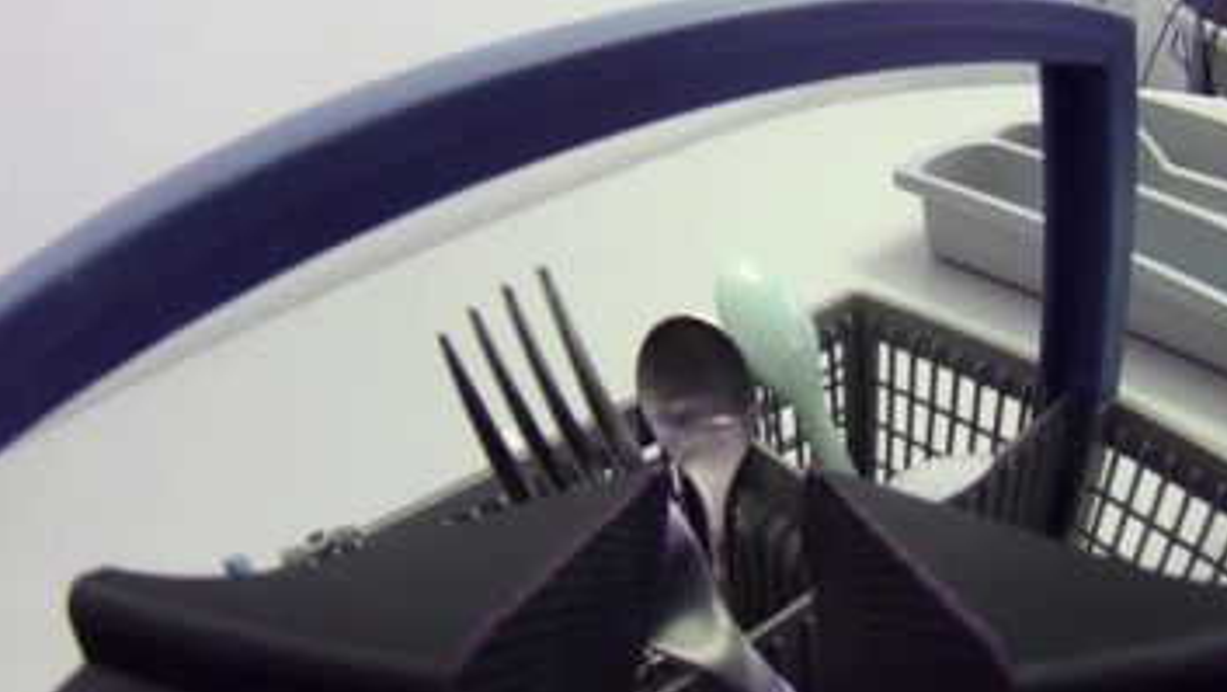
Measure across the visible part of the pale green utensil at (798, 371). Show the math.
Real span ≈ 5.3 cm
Endpoints: (733, 269), (840, 435)
Span in the image = √((840 - 733)² + (435 - 269)²) = 197 px
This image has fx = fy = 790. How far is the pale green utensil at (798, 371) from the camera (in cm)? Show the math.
Depth = focal length × real span / span in the image = 790 × 5.3 / 197 = 21.3 cm
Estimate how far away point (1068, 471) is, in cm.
17.3
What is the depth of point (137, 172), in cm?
42.5
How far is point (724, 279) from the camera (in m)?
0.203
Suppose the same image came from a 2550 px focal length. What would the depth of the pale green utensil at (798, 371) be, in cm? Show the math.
Depth = focal length × real span / span in the image = 2550 × 5.3 / 197 = 68.6 cm
